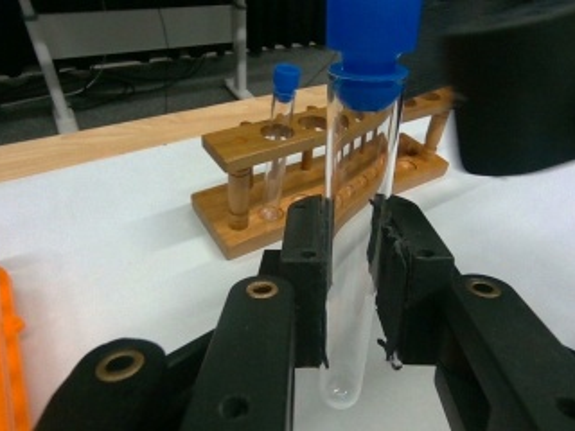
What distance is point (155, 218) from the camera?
1.032ft

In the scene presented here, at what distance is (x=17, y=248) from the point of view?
28.4 cm

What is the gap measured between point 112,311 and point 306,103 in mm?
377

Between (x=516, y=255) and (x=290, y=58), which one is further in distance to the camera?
(x=290, y=58)

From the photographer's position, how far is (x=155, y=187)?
344 millimetres

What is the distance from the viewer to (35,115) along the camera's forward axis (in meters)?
1.639

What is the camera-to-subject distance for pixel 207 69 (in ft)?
6.879

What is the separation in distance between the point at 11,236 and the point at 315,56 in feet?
7.658

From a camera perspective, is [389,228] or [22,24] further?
[22,24]

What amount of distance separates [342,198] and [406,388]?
0.631ft

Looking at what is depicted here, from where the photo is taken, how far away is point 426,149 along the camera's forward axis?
37.7 cm

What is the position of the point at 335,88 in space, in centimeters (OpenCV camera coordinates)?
(0.7, -2.0, 6.0)

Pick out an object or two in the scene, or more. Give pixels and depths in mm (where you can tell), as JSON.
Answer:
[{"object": "wooden test tube rack", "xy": [239, 200], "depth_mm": 273}, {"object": "clear blue-capped glass tube", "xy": [358, 223]}]

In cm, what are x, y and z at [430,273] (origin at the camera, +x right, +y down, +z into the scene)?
(2.5, 1.0, 6.6)

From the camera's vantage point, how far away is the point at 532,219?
34.2 cm

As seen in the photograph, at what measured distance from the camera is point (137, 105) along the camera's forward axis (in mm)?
1756

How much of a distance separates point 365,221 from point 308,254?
12mm

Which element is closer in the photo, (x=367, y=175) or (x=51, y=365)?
(x=367, y=175)
